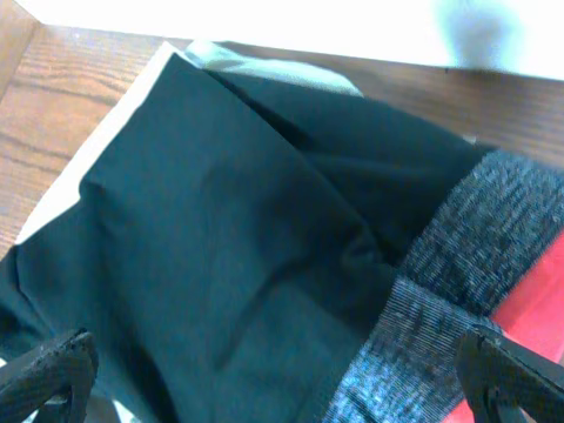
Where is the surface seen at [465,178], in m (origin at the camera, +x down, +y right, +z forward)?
(-0.015, 0.082, 0.171)

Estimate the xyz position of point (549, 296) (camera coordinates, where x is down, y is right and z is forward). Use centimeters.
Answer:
(3.3, 10.4, 14.8)

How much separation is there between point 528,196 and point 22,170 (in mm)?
417

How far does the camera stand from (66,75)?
39.0 cm

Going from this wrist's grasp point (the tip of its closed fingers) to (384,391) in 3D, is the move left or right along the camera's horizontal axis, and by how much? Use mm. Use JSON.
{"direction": "right", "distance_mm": 45}

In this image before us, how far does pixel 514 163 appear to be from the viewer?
16.7 centimetres

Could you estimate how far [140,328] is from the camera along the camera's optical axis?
21.9 centimetres

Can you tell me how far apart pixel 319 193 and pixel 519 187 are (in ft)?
0.298

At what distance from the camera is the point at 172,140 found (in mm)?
247

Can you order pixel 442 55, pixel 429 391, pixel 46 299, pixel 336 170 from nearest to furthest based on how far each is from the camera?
pixel 429 391 < pixel 336 170 < pixel 46 299 < pixel 442 55

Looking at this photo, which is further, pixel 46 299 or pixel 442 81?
pixel 442 81

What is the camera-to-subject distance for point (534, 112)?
0.828ft

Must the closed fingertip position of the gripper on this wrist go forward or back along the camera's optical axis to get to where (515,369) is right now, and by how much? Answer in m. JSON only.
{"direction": "back", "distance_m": 0.021}

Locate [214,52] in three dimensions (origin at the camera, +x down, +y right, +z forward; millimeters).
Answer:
(-141, -60, 336)

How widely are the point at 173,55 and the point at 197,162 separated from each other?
93mm

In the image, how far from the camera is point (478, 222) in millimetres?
162

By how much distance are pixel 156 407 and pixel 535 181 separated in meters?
0.216

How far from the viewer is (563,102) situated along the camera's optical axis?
249 mm

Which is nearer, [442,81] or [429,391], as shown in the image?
[429,391]

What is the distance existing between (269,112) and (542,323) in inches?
6.92

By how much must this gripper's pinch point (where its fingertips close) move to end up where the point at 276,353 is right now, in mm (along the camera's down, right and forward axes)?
(35, -1, 89)

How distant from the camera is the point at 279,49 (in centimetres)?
32.6

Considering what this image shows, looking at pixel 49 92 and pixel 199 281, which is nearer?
pixel 199 281

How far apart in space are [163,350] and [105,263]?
0.221ft

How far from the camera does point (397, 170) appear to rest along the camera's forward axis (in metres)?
0.196

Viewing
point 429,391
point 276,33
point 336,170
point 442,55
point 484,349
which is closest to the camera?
point 484,349

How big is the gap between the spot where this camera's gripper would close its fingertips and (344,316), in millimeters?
90
